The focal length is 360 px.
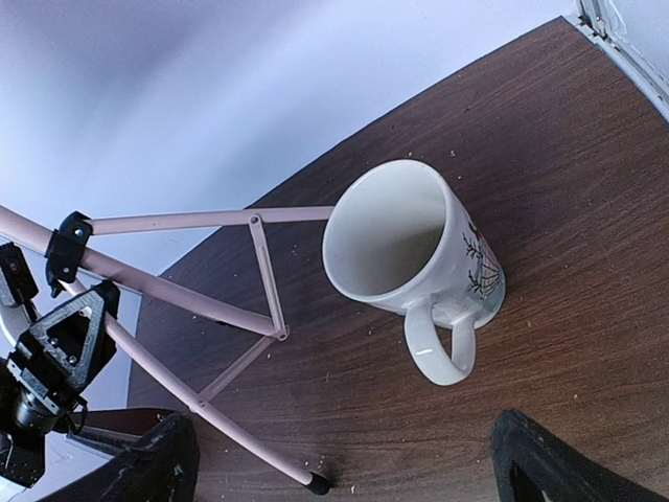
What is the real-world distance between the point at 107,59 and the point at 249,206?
0.364 metres

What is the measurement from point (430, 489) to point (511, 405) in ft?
0.327

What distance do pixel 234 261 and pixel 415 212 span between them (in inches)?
16.41

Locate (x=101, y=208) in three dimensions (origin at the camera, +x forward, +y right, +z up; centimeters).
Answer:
(63.1, -50.1, 8.4)

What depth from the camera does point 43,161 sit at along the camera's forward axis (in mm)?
500

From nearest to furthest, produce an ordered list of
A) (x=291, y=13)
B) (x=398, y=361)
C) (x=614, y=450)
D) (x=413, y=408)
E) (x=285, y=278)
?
(x=614, y=450) < (x=413, y=408) < (x=398, y=361) < (x=291, y=13) < (x=285, y=278)

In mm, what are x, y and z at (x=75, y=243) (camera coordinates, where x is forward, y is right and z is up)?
(222, -203, 4)

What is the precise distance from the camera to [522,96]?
0.330m

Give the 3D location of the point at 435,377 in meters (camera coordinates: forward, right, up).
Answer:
(0.178, 0.052, -0.069)

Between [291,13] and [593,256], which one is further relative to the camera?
[291,13]

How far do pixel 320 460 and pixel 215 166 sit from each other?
466 mm

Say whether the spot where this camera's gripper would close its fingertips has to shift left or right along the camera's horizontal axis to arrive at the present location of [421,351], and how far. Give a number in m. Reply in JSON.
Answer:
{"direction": "right", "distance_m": 0.041}

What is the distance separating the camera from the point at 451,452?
24.9 centimetres

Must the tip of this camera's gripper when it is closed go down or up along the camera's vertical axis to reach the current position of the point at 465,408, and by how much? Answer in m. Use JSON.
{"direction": "down", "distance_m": 0.076}

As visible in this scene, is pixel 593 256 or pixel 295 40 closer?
pixel 593 256

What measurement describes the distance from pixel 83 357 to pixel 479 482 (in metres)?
0.324

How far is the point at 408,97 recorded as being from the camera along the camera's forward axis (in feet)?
1.488

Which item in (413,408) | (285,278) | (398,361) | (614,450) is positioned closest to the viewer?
(614,450)

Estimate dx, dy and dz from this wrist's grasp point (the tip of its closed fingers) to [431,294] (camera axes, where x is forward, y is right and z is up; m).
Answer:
(0.098, 0.049, 0.030)

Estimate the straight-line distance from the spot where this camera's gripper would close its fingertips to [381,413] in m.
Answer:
0.239

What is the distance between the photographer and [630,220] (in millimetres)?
218

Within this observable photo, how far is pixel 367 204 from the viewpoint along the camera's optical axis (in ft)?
0.794

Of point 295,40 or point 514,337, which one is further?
point 295,40

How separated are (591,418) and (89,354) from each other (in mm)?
376

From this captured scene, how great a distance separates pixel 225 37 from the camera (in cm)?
37.0

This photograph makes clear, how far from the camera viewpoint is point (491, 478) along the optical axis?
218 mm

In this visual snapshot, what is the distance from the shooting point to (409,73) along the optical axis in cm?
42.3
